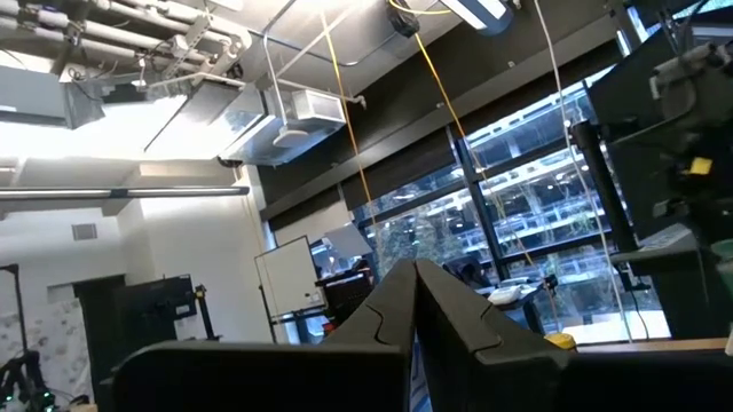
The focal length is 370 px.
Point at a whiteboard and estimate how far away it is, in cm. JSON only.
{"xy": [286, 268], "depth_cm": 443.0}
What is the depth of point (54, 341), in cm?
342.7
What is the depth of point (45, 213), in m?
3.68
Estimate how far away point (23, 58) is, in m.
2.41
